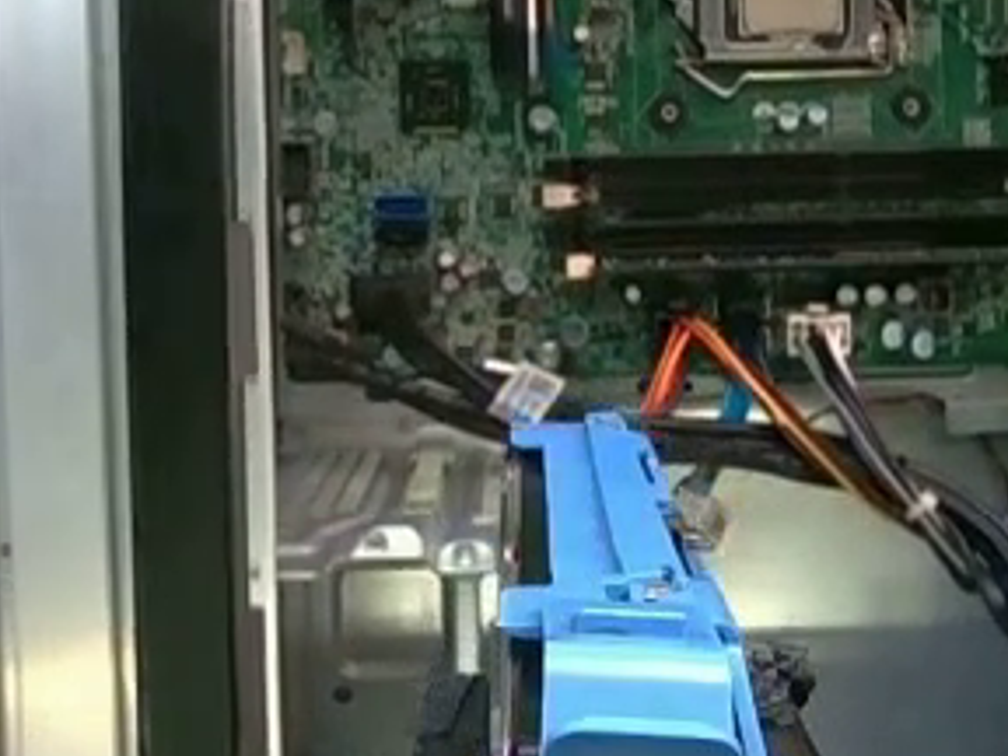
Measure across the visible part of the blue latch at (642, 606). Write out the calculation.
True span ~ 2.5 cm
Opposite edges: (501, 615), (725, 602)
Apparent span = sqrt((725 - 501)**2 + (615 - 602)**2) = 224 px
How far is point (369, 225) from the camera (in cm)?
42.0
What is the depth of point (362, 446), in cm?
42.1
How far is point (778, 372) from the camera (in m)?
0.414
